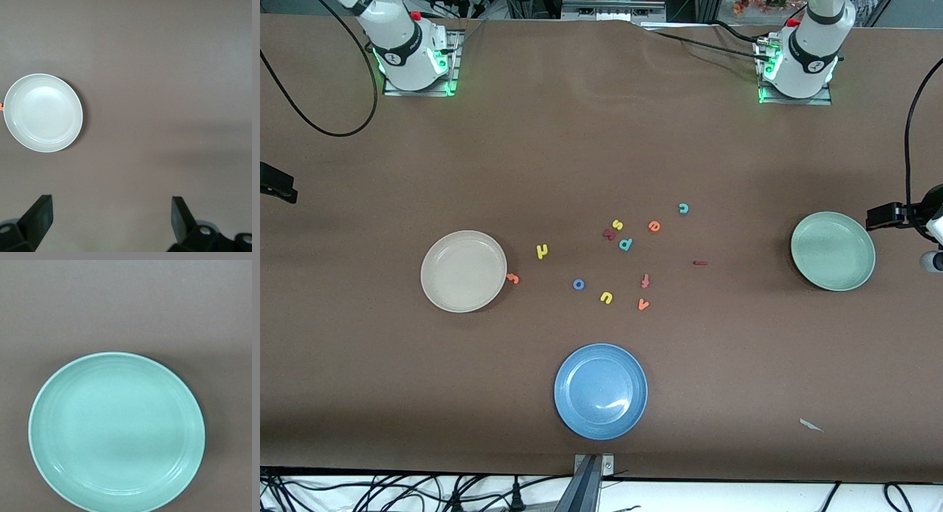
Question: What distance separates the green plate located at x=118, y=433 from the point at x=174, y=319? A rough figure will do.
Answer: 147 mm

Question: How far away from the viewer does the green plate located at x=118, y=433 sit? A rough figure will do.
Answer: 480 mm

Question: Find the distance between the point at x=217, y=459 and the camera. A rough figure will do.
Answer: 483 mm

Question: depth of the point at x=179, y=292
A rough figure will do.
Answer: 440 mm

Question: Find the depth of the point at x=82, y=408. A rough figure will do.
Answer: 476 mm

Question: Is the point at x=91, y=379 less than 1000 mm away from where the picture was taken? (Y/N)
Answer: Y

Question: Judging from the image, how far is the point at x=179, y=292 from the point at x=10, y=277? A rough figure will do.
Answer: 178 mm

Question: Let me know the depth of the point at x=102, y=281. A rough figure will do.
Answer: 445 mm

